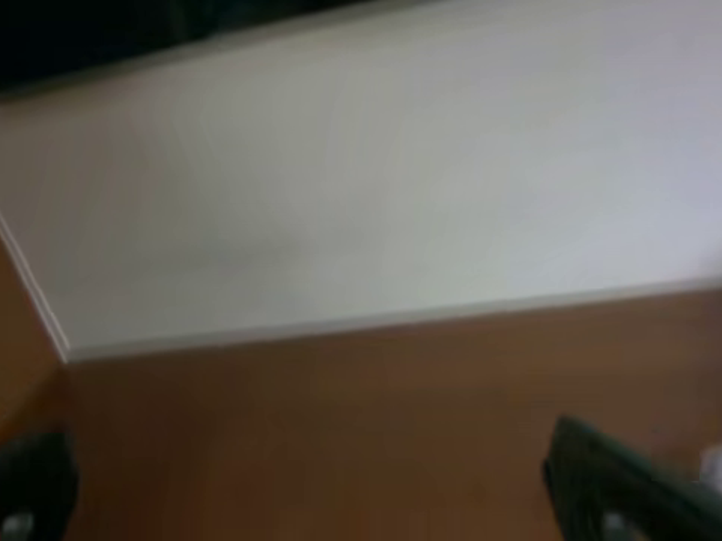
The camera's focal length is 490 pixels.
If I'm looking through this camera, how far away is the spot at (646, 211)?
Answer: approximately 60.9 cm
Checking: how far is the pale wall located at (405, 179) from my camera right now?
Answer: approximately 60.1 cm
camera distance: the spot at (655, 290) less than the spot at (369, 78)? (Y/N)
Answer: N
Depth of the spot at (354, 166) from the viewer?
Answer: approximately 59.5 cm
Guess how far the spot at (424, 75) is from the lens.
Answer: approximately 55.1 cm
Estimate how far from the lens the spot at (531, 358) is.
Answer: approximately 56.8 cm
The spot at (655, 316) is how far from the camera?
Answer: approximately 60.5 cm
